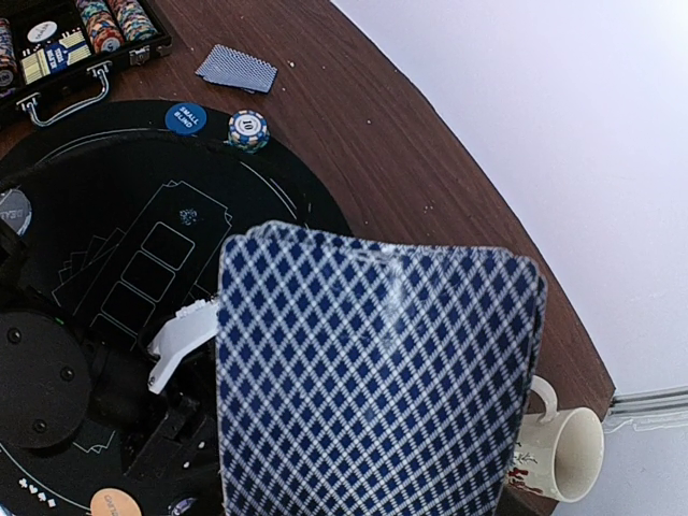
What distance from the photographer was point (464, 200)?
492 millimetres

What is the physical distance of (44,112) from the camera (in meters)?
0.304

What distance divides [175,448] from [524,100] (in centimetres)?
54.5

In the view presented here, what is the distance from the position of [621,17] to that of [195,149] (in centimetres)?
52.1

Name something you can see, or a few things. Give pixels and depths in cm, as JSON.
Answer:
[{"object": "blue-backed deck", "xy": [376, 376], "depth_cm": 5.8}]

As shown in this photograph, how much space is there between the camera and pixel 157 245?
12.47 inches

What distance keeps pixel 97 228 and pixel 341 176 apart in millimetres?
276

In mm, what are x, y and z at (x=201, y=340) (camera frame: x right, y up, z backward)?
(-85, -49, -195)

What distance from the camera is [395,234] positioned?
1.393ft

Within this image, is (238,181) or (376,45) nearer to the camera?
(238,181)

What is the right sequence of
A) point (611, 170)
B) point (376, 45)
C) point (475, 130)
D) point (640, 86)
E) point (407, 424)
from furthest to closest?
point (376, 45) → point (475, 130) → point (611, 170) → point (640, 86) → point (407, 424)

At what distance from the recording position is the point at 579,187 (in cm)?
43.6

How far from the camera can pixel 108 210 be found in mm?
307

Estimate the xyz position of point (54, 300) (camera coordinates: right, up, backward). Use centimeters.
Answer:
(-27.1, -4.2, -25.9)

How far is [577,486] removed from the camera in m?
0.249

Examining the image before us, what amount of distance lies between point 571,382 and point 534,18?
521 millimetres

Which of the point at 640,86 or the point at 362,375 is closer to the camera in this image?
the point at 362,375

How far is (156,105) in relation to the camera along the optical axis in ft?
1.187
